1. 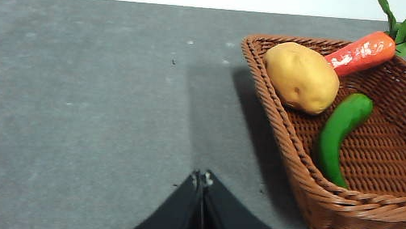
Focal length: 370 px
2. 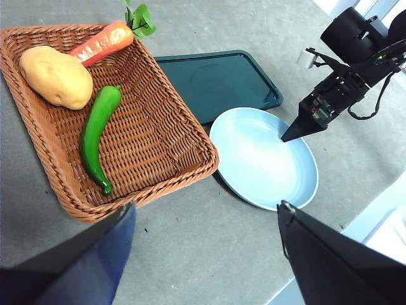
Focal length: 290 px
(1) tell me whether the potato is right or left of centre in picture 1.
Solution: right
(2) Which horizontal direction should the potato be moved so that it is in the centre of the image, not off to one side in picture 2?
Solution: right
